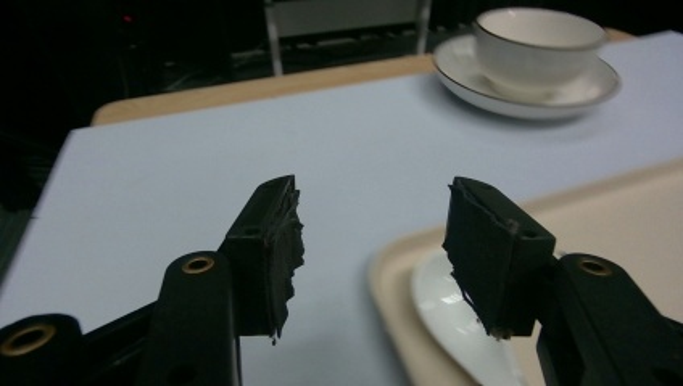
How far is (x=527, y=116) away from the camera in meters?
0.319

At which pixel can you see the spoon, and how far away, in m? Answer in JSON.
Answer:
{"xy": [450, 317], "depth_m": 0.187}

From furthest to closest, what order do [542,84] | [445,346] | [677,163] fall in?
[542,84], [677,163], [445,346]

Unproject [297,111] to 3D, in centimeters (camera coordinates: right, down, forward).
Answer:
(-4.7, -8.6, 36.6)

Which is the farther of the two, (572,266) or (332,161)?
(332,161)

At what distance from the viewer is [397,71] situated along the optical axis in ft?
1.577

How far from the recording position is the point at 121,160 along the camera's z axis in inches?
12.25

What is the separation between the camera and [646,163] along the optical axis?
0.293 metres

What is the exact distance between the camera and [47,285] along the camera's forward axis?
0.216m

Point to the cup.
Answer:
(538, 37)

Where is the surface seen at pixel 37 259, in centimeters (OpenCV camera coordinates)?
(-20.2, 4.4, 23.1)

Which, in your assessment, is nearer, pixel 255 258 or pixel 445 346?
pixel 255 258

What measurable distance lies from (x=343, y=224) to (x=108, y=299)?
153 mm

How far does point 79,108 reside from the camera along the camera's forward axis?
107.0cm

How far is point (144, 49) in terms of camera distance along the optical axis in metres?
1.602

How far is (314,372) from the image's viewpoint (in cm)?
17.5

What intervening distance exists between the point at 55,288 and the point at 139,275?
49mm

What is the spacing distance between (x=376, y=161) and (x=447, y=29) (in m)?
2.265

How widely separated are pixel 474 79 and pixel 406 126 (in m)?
0.116
